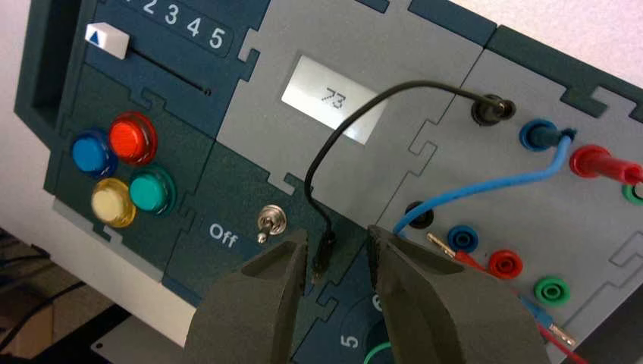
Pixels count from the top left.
<question>how far away is the display near (x=334, y=99) from the red plug near (x=604, y=166)
(A) 166 mm
(B) 76 mm
(C) 113 mm
(D) 51 mm</question>
<answer>C</answer>
<question>Judge whether the display near (x=334, y=99) lies more than 110 mm away from the camera.
(A) Yes
(B) No</question>
<answer>A</answer>
<question>Let me check the distance from the surface at (x=293, y=65) to the surface at (x=268, y=108).
(A) 26 mm
(B) 41 mm</question>
<answer>A</answer>
<question>For this image, determine the depth of the red plug near (x=604, y=166).
(A) 706 mm
(B) 119 mm
(C) 216 mm
(D) 390 mm</question>
<answer>B</answer>
<question>From the camera's point of view, which is nearer: the surface at (x=155, y=55) or the surface at (x=480, y=152)?
(A) the surface at (x=480, y=152)
(B) the surface at (x=155, y=55)</question>
<answer>A</answer>
<question>What depth does the camera see the surface at (x=507, y=227) at?
(A) 235 mm
(B) 150 mm</question>
<answer>B</answer>
